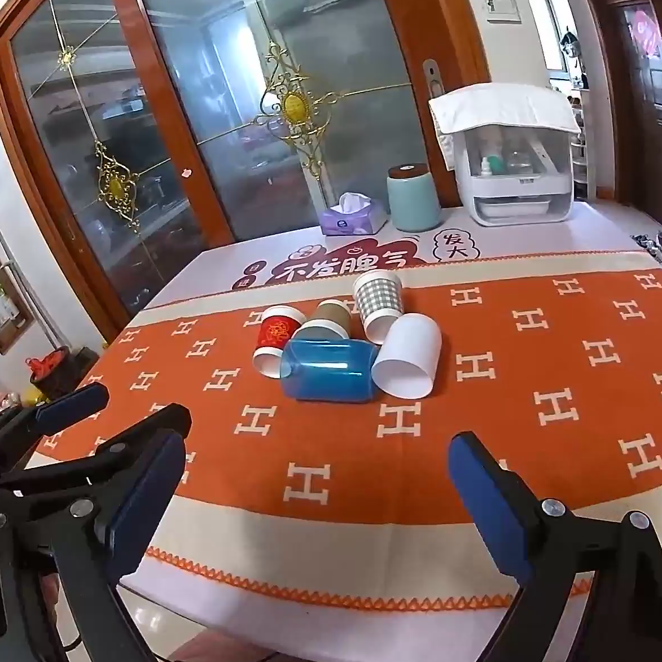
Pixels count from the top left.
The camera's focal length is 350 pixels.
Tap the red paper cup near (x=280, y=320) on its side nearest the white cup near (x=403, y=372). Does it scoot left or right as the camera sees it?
Left.

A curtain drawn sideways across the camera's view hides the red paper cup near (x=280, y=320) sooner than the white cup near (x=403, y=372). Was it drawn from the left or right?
Left.

